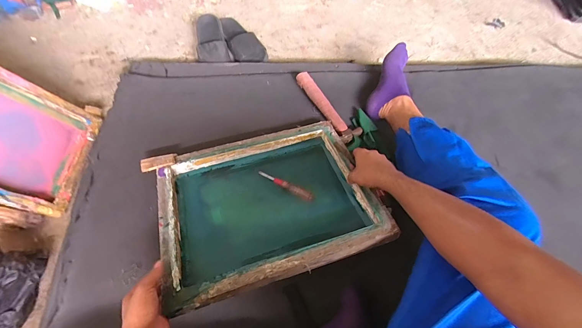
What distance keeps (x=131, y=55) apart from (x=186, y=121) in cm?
37.7

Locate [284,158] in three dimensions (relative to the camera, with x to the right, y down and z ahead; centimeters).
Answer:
(-1.7, -1.4, 71.7)

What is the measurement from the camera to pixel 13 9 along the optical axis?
96.2 centimetres

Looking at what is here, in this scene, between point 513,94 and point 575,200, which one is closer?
point 575,200

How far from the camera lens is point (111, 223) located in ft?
2.050

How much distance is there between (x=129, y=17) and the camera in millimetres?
1014

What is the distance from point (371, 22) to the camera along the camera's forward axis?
1087 mm

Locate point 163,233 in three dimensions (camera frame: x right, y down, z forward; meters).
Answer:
(-0.255, 0.140, 0.561)

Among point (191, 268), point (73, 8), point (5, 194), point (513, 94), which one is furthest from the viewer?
point (73, 8)

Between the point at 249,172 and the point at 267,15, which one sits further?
the point at 267,15

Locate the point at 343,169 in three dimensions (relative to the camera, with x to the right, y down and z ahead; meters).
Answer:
(0.129, 0.013, 0.688)

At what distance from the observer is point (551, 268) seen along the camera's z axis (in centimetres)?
30.8

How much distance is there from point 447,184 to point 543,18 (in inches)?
47.31

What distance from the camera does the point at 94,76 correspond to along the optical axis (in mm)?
895

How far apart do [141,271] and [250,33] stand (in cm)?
81.4

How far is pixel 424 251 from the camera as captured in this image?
0.518 m

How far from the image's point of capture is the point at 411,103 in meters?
0.734

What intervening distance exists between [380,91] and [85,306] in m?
0.859

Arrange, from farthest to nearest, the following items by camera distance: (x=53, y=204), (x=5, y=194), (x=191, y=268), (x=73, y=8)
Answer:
1. (x=73, y=8)
2. (x=53, y=204)
3. (x=5, y=194)
4. (x=191, y=268)

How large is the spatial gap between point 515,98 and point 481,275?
73.2 centimetres

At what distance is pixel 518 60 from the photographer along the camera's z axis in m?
1.078

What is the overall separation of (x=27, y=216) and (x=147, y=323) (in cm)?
47.6

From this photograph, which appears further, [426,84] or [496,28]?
[496,28]
